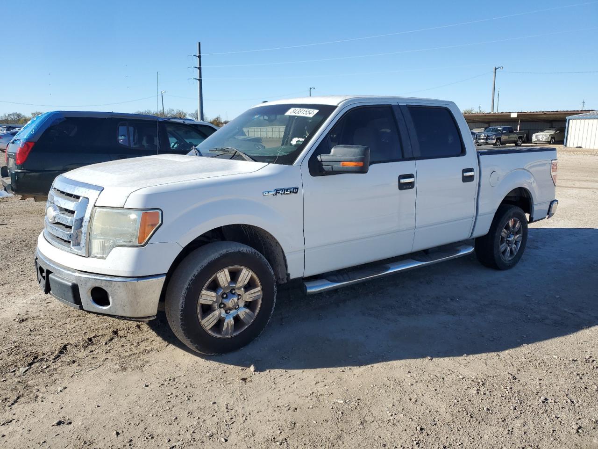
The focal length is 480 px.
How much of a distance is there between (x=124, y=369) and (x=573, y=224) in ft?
26.9

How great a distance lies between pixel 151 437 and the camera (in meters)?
2.75

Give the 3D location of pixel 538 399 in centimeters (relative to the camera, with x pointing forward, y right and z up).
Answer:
(316, 157, -114)

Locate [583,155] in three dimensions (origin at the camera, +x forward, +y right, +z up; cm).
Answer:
(2961, 1742, 419)

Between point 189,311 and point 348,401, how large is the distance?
125cm

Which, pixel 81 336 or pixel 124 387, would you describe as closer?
pixel 124 387

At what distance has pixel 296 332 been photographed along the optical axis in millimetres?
4125

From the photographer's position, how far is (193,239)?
353cm

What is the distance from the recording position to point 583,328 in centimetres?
430

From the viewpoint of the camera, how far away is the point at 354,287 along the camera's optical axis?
205 inches

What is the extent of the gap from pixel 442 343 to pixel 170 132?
6.55m

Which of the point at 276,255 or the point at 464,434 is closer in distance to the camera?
the point at 464,434

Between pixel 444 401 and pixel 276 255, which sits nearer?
pixel 444 401

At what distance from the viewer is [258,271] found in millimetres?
3730

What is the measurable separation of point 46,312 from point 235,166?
2263 millimetres

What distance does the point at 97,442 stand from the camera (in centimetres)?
270

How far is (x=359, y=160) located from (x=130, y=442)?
2468 mm

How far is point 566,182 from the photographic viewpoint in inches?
593

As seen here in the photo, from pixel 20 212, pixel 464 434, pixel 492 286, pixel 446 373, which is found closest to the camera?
pixel 464 434

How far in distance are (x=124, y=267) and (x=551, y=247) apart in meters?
6.28

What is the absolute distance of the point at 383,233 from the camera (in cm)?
454

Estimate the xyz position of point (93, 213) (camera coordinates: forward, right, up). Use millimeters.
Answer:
(3350, -1423, 73)

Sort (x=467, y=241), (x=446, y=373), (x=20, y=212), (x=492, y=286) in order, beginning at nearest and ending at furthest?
(x=446, y=373) < (x=492, y=286) < (x=467, y=241) < (x=20, y=212)
